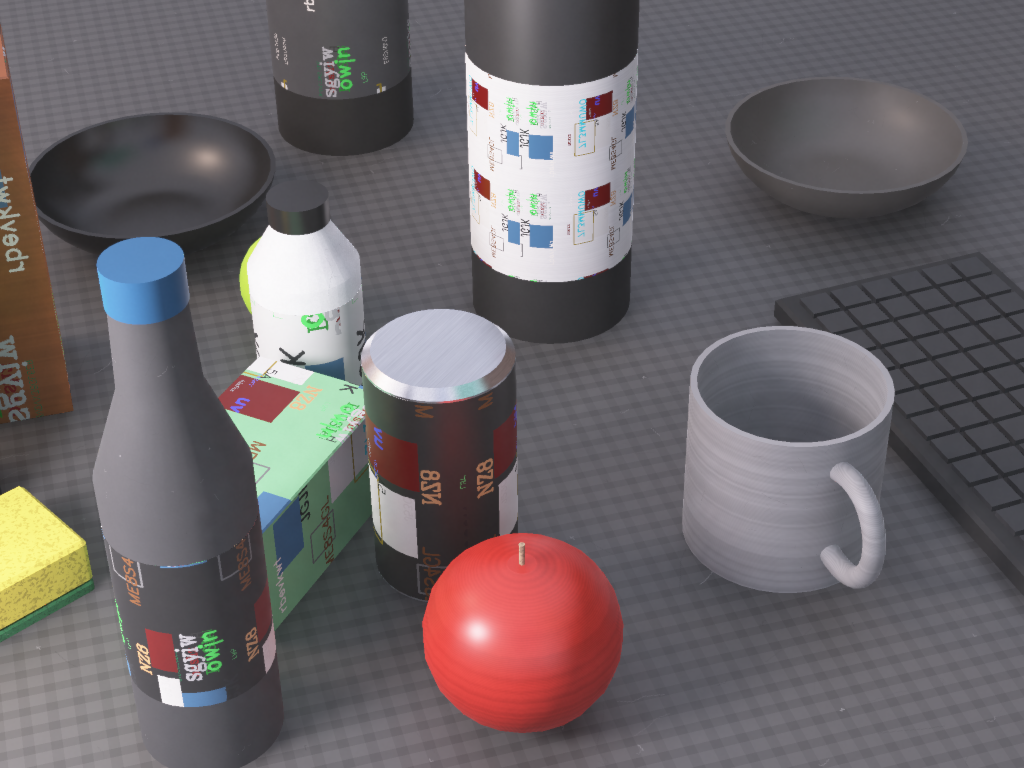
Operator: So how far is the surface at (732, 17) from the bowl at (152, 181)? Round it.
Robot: I get 44 centimetres.
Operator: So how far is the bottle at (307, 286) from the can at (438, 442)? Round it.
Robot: I get 15 centimetres.
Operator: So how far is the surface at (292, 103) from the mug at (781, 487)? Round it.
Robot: I get 49 centimetres.
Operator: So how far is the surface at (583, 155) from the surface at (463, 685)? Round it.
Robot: I get 31 centimetres.
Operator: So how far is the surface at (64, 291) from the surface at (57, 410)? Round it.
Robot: I get 12 centimetres.
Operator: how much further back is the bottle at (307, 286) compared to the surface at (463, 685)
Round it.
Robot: About 15 centimetres.
